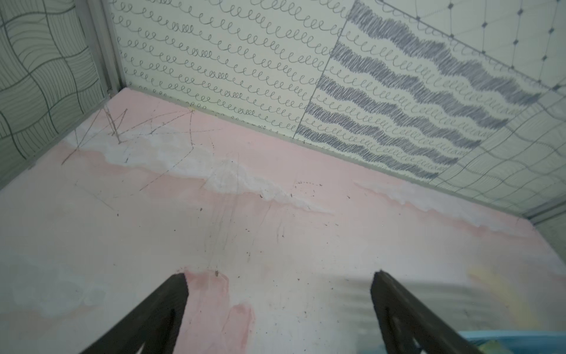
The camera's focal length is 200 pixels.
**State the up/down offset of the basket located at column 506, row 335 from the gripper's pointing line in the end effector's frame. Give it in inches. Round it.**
Nudge it 7 inches down.

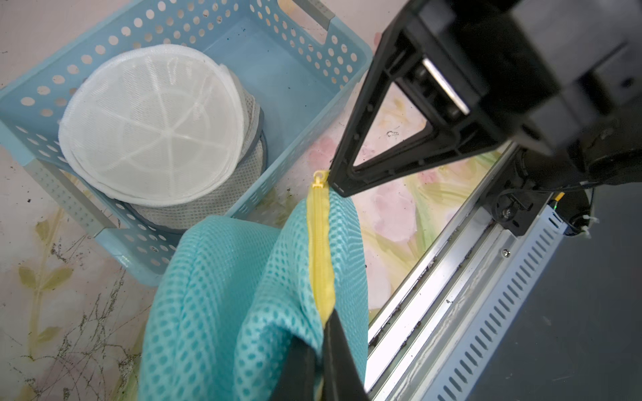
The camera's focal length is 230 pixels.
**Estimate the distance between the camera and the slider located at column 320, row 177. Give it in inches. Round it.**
About 6 inches from the camera.

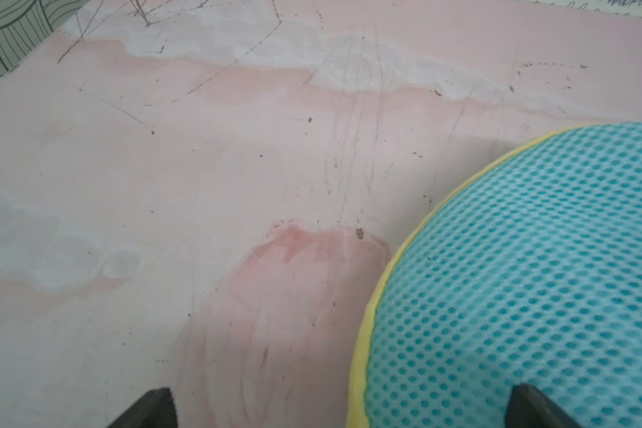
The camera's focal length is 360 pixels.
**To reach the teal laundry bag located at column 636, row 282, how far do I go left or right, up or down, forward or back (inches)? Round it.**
Go 4 inches right, 1 inch up and 1 inch forward.

